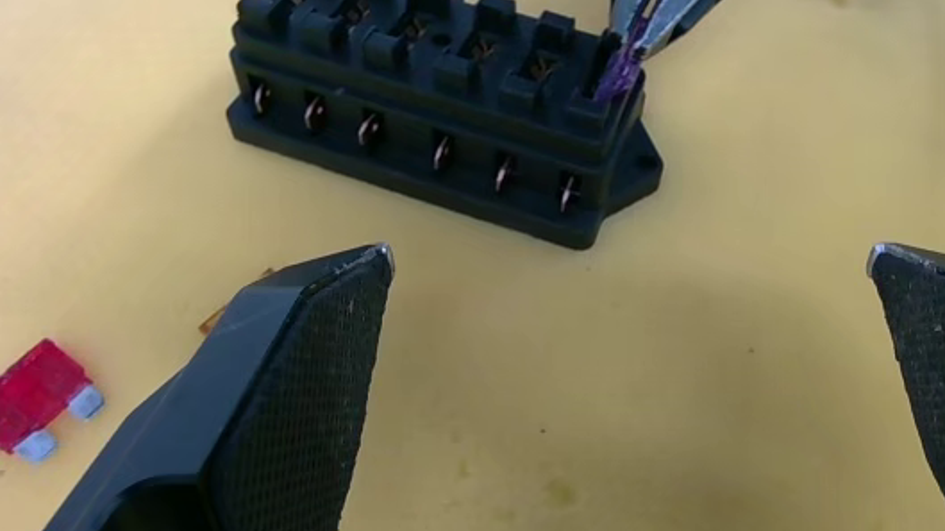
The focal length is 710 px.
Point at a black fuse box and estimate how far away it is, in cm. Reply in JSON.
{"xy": [451, 102], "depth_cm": 15.6}
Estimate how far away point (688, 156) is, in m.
0.184
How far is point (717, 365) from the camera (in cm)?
14.7
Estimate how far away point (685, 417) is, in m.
0.140
